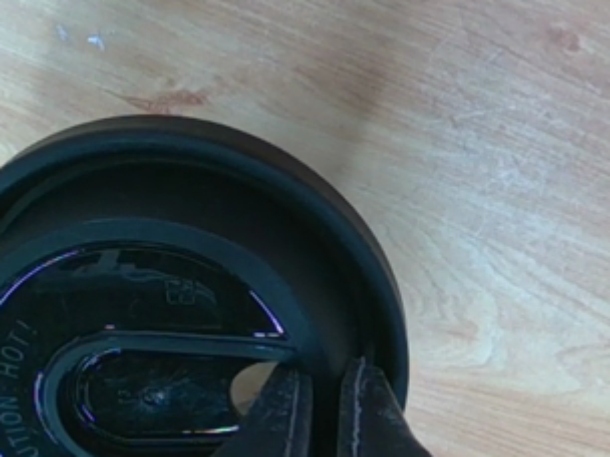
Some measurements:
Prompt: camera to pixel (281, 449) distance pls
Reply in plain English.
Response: Somewhere near 4.0in.

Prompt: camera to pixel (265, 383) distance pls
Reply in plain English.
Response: Somewhere near 5.7in.

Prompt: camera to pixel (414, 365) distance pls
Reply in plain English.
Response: Somewhere near 10.7in.

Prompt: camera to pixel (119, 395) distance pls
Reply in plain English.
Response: Somewhere near 5.8in.

